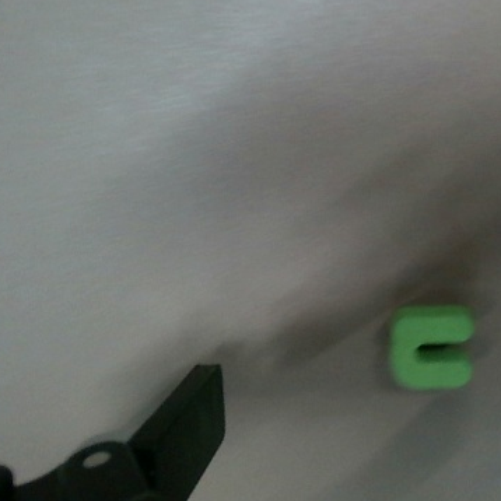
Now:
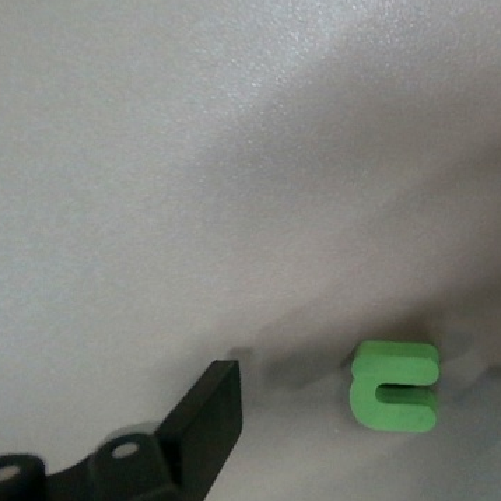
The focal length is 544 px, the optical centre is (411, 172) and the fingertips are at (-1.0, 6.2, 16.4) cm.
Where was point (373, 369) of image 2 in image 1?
[412, 331]
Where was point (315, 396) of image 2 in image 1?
[345, 366]
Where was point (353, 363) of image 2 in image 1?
[392, 327]
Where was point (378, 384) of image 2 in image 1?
[417, 345]
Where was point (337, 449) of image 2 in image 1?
[376, 412]
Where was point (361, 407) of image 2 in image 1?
[402, 369]
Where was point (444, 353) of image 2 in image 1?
[474, 311]
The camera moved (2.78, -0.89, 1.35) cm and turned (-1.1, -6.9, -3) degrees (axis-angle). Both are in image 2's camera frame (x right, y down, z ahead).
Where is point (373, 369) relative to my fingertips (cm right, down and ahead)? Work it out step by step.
Match in image 1: (412, 331)
Lens distortion: small
Without the rotation = (412, 331) rotated by (1.1, 6.9, 3) degrees = (470, 322)
Shift in x = 470 − 373 = 97 px
Pixels from centre = 470 − 411 = 59 px
Depth = (focal length × move right − pixels from centre × move ahead) / shift = (544 × 2.78 − 59 × 1.35) / 97 = (1512.32 − 79.65) / 97 = 1432.67 / 97 = 14.8 cm
Right of the camera = (x − centre x) × depth / focal length = (373 − 411) × 14.8 / 544 = -1.0 cm
Down from the camera = (y − centre y) × depth / focal length = (369 − 172) × 14.8 / 544 = 5.4 cm
From the fingertips = (right, down, depth) − fingertips = (-1.0, 5.4, 14.8) − (-1.0, 6.2, 16.4) = (0.0, -0.8, -1.6) cm
Would the fingertips close on that exact spot? maybe
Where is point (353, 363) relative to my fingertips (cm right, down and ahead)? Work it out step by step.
Match in image 1: (392, 327)
Lens distortion: small
Without the rotation = (392, 327) rotated by (1.1, 6.9, 3) degrees = (450, 317)
Shift in x = 450 − 353 = 97 px
Pixels from centre = 450 − 411 = 39 px
Depth = (focal length × move right − pixels from centre × move ahead) / shift = (544 × 2.78 − 39 × 1.35) / 97 = (1512.32 − 52.65) / 97 = 1459.67 / 97 = 15.0 cm
Right of the camera = (x − centre x) × depth / focal length = (353 − 411) × 15.0 / 544 = -1.6 cm
Down from the camera = (y − centre y) × depth / focal length = (363 − 172) × 15.0 / 544 = 5.3 cm
From the fingertips = (right, down, depth) − fingertips = (-1.6, 5.3, 15.0) − (-1.0, 6.2, 16.4) = (-0.6, -0.9, -1.4) cm
Would the fingertips close on that exact spot? maybe
